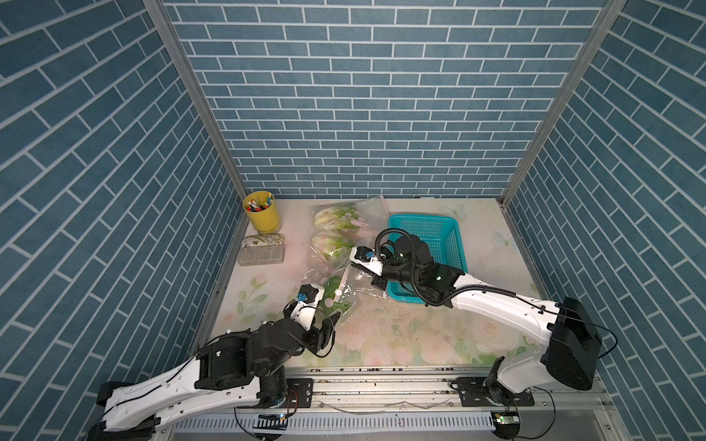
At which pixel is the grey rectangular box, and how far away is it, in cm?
(263, 254), 101.2 cm
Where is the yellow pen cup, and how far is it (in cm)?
(260, 205), 107.9 cm
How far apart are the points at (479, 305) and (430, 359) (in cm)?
38.8
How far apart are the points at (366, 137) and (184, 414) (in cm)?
93.4
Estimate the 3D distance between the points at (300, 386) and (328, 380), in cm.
7.8
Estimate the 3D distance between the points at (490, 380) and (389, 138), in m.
0.829
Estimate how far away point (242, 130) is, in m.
1.011
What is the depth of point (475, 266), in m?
1.041
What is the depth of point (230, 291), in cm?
95.8
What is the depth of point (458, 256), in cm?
94.7
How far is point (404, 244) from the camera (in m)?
0.596
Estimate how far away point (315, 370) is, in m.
0.816
